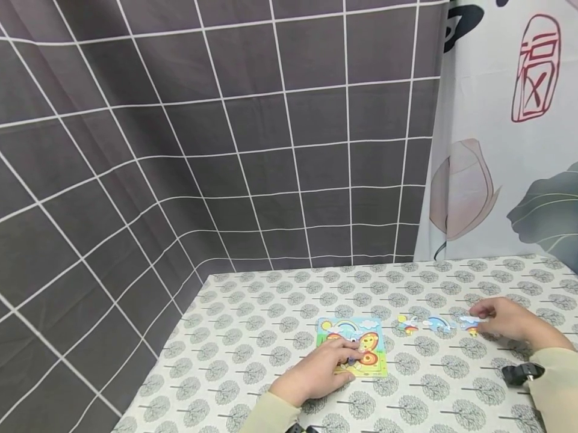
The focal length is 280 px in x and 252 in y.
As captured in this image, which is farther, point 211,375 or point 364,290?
point 364,290

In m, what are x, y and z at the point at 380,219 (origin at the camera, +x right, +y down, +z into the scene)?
(0.243, 0.010, 0.734)

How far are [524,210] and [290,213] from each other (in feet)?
1.915

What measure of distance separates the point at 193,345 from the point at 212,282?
219mm

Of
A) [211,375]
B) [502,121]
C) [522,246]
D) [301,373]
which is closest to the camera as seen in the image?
[301,373]

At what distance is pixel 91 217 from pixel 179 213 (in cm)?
22.5

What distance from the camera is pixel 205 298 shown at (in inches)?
32.39

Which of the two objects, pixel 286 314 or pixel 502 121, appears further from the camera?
pixel 286 314

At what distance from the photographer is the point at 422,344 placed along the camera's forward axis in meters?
0.576

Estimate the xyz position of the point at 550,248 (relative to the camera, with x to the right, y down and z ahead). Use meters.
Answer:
(0.690, 0.094, 0.698)

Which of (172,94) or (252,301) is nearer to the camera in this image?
(172,94)

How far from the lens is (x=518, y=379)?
0.446 meters

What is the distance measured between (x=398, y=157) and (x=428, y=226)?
239 mm

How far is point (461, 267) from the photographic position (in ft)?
2.429

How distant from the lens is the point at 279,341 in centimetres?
65.7

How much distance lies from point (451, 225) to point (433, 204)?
0.078 metres

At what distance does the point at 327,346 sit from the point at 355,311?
16.6 cm

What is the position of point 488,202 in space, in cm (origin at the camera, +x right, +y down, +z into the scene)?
(48.3, -3.9, 65.0)

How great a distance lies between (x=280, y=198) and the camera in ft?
2.370

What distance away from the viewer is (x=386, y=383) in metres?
0.524

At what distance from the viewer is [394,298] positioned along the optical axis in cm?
69.7

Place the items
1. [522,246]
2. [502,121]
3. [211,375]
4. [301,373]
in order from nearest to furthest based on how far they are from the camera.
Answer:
[301,373]
[502,121]
[211,375]
[522,246]

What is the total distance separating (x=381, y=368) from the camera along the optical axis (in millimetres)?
550
